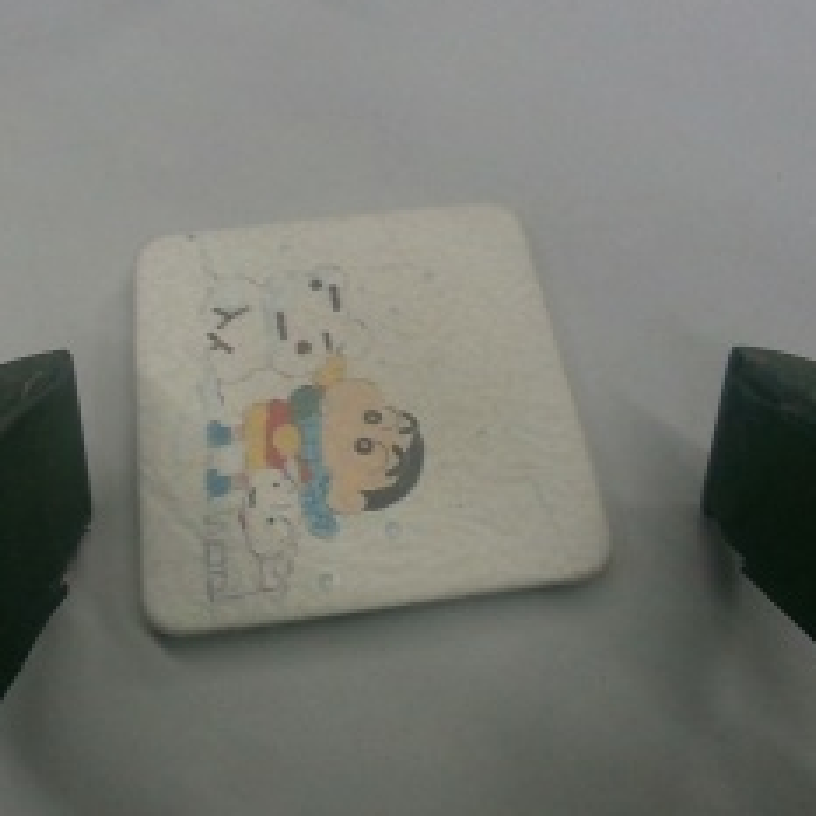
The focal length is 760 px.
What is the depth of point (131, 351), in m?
0.10
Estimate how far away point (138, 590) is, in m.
0.10
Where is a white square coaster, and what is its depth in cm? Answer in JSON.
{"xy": [365, 474], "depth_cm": 9.5}
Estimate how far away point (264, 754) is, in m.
0.09
